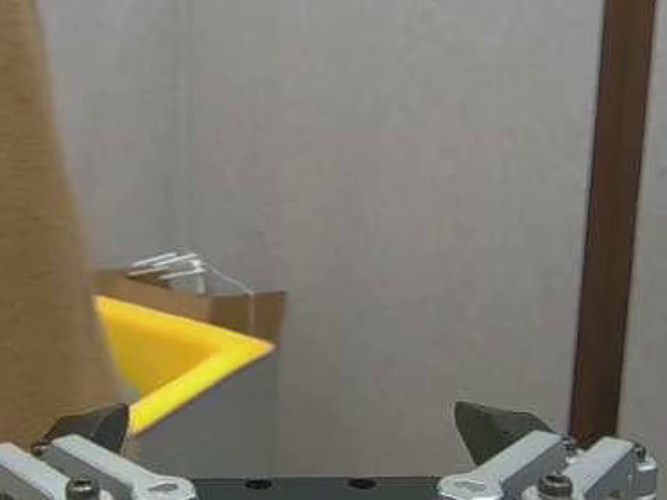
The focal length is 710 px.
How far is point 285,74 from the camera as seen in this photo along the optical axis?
3.990 feet

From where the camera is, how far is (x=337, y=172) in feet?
4.029

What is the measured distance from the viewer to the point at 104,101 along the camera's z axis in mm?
1426

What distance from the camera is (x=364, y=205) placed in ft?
4.012

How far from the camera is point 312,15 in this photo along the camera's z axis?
1232 mm

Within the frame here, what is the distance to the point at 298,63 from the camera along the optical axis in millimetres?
1219
